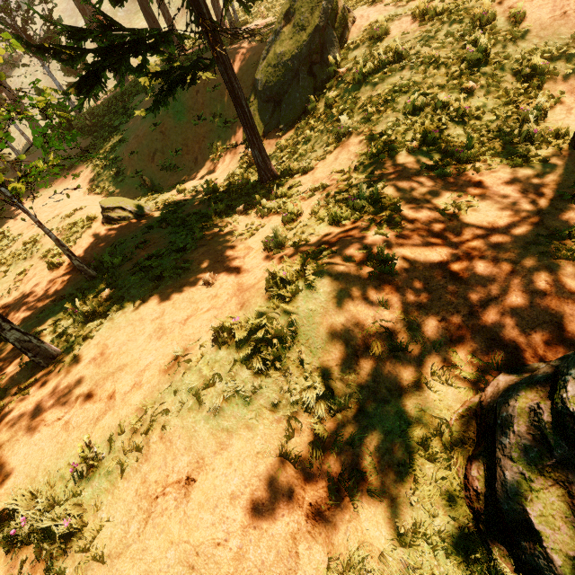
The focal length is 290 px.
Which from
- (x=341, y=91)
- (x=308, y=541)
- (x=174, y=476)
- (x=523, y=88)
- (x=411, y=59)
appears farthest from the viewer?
(x=341, y=91)

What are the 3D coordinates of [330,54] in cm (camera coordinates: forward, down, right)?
(1107, -898, 164)

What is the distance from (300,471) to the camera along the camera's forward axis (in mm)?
3289

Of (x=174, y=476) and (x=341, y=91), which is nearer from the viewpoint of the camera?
(x=174, y=476)

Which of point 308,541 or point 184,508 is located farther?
point 184,508

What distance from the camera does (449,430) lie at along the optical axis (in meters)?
3.18

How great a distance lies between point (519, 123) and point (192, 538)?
10.8 metres

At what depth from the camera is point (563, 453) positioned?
224cm

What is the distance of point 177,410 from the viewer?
12.9ft

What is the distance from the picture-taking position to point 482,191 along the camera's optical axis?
601 cm

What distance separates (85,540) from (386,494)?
133 inches

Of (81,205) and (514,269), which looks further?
(81,205)

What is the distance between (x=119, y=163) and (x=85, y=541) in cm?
1728

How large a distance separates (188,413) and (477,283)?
15.2ft

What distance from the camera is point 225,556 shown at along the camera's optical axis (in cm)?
292

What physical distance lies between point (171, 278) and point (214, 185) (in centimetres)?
600

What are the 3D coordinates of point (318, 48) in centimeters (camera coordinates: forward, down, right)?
(1093, -910, 118)

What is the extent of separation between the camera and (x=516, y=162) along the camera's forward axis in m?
6.38

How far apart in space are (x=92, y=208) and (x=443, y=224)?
13846 mm

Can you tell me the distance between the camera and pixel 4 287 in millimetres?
10414

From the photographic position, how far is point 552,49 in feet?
26.6

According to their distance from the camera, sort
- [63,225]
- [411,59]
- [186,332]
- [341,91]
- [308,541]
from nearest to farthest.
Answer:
[308,541] → [186,332] → [411,59] → [341,91] → [63,225]

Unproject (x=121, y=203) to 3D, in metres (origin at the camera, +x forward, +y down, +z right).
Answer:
(11.49, -3.36, -6.63)
